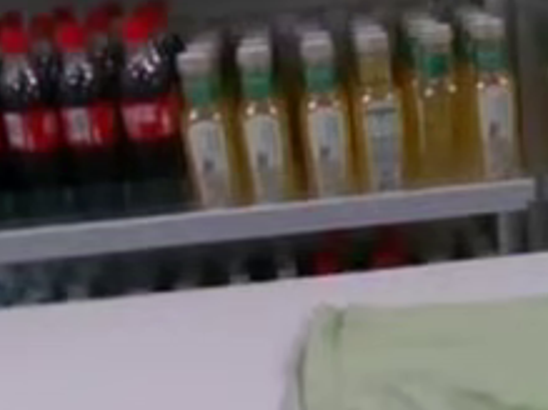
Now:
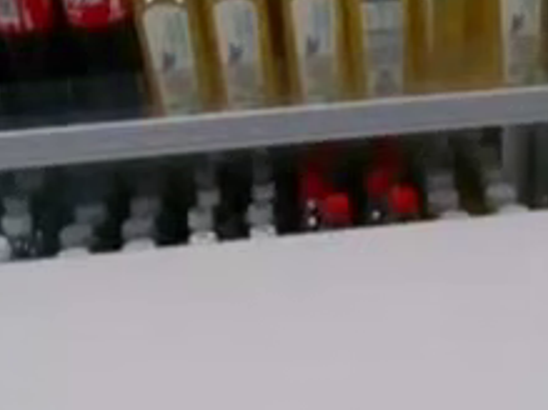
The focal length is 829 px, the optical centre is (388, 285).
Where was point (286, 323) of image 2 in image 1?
[286, 329]
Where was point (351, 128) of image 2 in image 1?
[358, 218]
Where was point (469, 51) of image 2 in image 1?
[456, 153]
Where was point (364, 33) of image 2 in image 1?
[367, 141]
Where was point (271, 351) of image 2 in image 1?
[274, 345]
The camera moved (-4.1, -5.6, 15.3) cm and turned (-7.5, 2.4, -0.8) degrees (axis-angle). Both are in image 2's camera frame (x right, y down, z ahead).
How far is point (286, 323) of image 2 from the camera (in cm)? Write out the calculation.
Match in image 1: (286, 329)
Lens distortion: small
Corrected for the turn = (286, 329) rotated by (7.5, -2.4, 0.8) degrees = (250, 219)
Disparity in y = 219 - 323 = -104 px
Pixels from centre = 219 - 285 = -66 px
Depth = (focal length * move down - pixels from centre * move ahead) / disparity = (829 * (-5.6) - (-66) * 15.3) / (-104) = (-4642.4 - (-1009.8)) / (-104) = -3632.6 / (-104) = 34.9 cm
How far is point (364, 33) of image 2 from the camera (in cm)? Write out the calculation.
Match in image 1: (367, 141)
Lens distortion: small
Corrected for the turn = (367, 141) rotated by (7.5, -2.4, 0.8) degrees = (334, 25)
Disparity in x = 334 - 364 = -30 px
Pixels from centre = 334 - 388 = -54 px
Depth = (focal length * move right - pixels from centre * move ahead) / disparity = (829 * (-4.1) - (-54) * 15.3) / (-30) = (-3398.9 - (-826.2)) / (-30) = -2572.7 / (-30) = 85.8 cm
